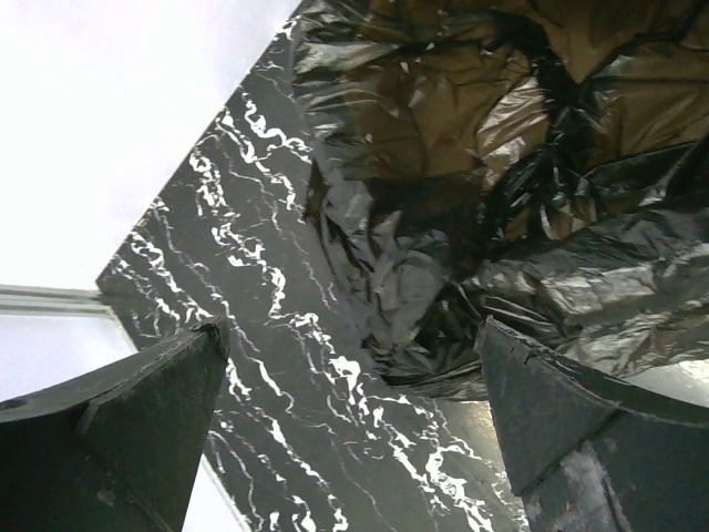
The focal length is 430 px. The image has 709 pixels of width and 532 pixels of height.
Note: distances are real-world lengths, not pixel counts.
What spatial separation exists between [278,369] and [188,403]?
44.5 cm

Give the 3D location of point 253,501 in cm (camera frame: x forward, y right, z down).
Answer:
(53.8, -12.9, 29.1)

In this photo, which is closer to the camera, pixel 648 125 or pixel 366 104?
pixel 366 104

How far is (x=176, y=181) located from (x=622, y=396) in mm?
688

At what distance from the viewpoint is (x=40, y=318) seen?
62.1cm

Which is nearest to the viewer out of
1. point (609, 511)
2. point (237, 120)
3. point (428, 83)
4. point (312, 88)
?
point (609, 511)

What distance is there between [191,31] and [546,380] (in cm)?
60.4

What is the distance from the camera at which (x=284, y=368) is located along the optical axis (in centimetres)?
54.4

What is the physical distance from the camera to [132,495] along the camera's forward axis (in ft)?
0.290

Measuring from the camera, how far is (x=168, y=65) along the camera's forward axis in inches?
21.60

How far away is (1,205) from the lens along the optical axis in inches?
20.74

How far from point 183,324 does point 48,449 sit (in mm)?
591

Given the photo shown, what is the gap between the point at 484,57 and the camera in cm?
28.2

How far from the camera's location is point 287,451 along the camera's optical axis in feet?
1.732

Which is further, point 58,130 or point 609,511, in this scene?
point 58,130

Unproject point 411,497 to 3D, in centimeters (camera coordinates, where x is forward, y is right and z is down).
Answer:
(46.2, 6.0, 24.4)

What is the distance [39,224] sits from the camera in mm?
576

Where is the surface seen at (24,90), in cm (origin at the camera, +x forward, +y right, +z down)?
(46.2, -35.8, -19.4)

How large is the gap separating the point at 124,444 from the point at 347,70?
194 mm

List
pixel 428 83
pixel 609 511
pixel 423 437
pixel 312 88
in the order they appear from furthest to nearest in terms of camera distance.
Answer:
pixel 423 437, pixel 428 83, pixel 312 88, pixel 609 511

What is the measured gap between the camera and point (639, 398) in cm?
7.7

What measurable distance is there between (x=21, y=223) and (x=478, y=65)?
591mm

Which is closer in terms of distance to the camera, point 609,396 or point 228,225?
point 609,396
